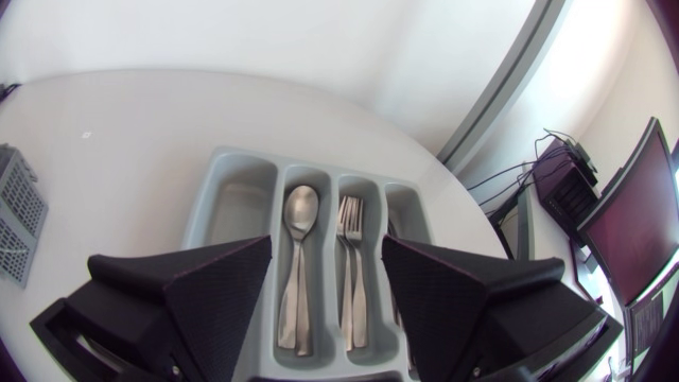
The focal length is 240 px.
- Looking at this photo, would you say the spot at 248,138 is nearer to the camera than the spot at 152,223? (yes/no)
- no
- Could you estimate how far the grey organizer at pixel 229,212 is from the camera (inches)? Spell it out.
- eleven inches
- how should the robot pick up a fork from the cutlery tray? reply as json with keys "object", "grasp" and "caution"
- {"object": "fork", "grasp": "pinch one handle across its narrow width and lift straight up", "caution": "avoid bumping the compartment walls or dragging the other cutlery along"}
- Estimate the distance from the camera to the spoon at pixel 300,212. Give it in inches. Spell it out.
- eleven inches
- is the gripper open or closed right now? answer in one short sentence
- the gripper is open.
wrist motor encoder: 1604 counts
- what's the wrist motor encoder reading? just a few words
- 1604 counts
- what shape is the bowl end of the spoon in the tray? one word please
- oval
